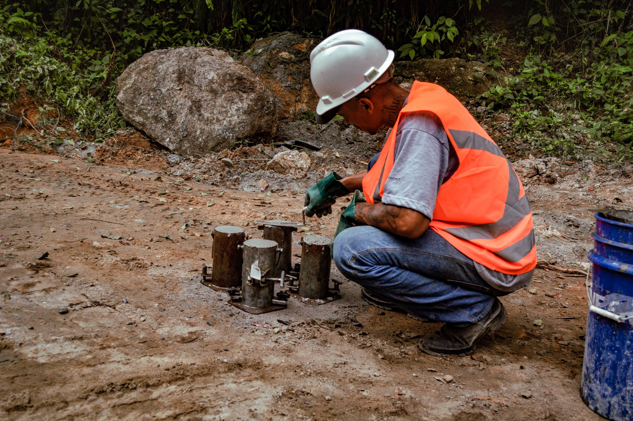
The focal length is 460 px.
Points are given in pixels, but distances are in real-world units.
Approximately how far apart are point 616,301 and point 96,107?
21.4 ft

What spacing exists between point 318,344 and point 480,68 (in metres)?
5.82

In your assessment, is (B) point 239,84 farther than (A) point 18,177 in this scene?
Yes

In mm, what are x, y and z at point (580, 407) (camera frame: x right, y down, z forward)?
(997, 745, 1722)

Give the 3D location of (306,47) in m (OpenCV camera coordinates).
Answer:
(-0.15, -2.53, 7.09)

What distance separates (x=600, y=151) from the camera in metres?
5.12

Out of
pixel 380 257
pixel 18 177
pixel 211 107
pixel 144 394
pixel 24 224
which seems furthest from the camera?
pixel 211 107

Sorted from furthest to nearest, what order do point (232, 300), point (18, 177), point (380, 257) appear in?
point (18, 177) → point (232, 300) → point (380, 257)

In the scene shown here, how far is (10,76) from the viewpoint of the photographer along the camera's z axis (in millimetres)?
6121

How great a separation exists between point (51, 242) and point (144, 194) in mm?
1487

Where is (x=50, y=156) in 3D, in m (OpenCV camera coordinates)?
(-3.19, -0.65, 5.47)

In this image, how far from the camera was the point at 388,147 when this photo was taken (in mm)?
2008

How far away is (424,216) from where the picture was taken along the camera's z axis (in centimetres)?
183

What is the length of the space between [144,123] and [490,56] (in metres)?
5.10

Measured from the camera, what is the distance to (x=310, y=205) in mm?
2615

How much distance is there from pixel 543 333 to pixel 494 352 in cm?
43

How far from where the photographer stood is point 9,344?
1.87 meters

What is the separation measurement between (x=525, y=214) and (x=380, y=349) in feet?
2.98

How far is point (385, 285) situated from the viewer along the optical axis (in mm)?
2113

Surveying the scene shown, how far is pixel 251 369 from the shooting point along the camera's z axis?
1.86m

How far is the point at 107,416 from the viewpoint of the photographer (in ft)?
4.92

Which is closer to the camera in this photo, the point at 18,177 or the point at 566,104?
the point at 18,177

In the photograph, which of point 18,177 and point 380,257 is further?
point 18,177
